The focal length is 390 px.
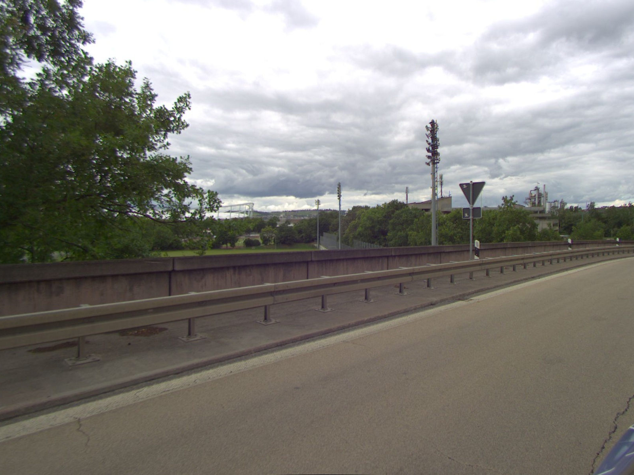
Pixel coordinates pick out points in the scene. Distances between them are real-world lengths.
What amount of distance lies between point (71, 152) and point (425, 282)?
8750 mm

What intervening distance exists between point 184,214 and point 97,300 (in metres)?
2.88

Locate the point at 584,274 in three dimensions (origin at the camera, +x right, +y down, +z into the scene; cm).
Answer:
(1017, 134, 1470)

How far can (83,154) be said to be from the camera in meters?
6.34

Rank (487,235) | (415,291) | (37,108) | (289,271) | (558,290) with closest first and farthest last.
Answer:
(37,108)
(289,271)
(415,291)
(558,290)
(487,235)

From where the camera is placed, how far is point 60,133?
16.6 feet

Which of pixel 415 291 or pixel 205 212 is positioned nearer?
pixel 205 212

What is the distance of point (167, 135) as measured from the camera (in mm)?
8935

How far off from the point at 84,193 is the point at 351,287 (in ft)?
16.0

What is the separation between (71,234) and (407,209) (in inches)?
2468

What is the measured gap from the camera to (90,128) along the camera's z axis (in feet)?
23.5

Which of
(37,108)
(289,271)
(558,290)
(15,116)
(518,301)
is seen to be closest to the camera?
(15,116)

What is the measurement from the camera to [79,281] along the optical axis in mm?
5390

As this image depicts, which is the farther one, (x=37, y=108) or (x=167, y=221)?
(x=167, y=221)

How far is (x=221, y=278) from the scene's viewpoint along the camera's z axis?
22.6 ft

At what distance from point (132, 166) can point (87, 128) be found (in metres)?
0.90

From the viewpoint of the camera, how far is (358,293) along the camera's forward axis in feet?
29.7

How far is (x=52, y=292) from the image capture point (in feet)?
17.0

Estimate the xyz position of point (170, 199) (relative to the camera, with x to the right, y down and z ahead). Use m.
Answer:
(-2.70, -0.68, 7.37)

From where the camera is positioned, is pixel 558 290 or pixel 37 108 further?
pixel 558 290

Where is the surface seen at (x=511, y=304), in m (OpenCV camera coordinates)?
(4.21, 1.38, 8.40)

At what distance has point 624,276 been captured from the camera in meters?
14.0

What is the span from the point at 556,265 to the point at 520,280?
6216 millimetres
